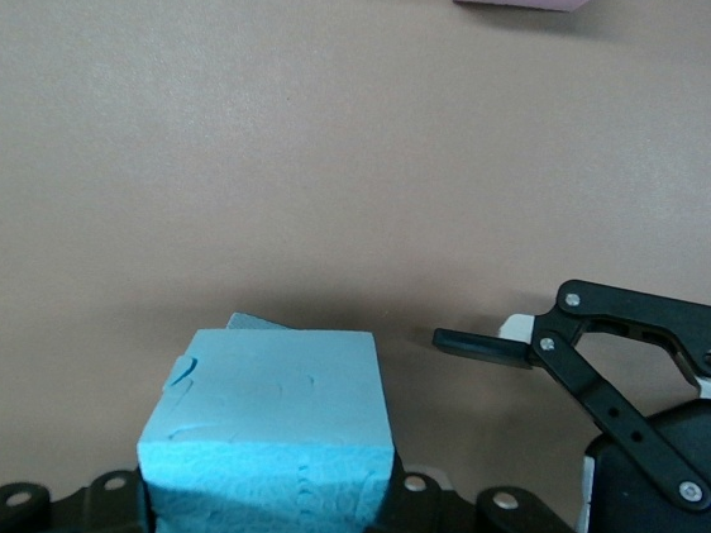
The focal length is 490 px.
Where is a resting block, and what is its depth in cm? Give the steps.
Pixel: (265, 447)
Opposite edges: (139, 439), (391, 439)
Apparent span = 391 - 139 = 252 px
Actual span: about 5.7 cm
Distance = focal length * actual span / apparent span = 490 * 5.7 / 252 = 11.1 cm
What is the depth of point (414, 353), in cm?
24.1
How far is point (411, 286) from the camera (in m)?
0.237
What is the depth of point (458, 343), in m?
0.197
